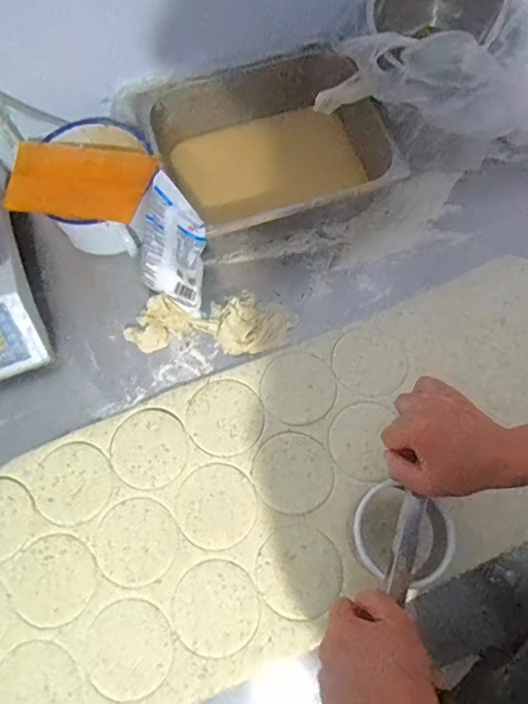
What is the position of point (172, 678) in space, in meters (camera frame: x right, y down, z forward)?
(-0.102, 0.362, 0.548)

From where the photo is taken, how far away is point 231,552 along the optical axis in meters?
0.587

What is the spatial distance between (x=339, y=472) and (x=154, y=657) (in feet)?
0.972

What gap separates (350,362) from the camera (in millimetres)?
664

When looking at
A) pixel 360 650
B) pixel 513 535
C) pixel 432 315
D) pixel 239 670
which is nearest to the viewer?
pixel 360 650

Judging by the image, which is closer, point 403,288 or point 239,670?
point 239,670

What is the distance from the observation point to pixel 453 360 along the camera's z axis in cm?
66.0

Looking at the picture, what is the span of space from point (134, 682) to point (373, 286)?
577mm

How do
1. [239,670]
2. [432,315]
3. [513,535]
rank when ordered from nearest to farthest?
[239,670] → [513,535] → [432,315]

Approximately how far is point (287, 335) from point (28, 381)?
1.177ft

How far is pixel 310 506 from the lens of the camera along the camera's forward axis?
1.955ft

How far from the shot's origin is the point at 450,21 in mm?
721

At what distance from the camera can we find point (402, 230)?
0.762 meters

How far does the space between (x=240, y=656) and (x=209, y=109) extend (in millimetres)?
760

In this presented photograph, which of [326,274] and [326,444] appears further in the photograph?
[326,274]

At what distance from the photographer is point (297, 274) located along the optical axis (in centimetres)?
72.6

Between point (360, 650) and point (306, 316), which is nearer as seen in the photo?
point (360, 650)

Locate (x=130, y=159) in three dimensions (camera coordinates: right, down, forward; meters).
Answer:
(-0.188, -0.270, 0.693)

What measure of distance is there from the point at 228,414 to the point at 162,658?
0.286 m

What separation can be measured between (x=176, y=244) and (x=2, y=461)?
0.357 meters

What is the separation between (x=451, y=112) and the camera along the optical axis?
0.642 metres

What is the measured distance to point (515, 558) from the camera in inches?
23.20

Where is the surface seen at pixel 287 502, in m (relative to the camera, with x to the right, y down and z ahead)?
(0.029, 0.183, 0.599)
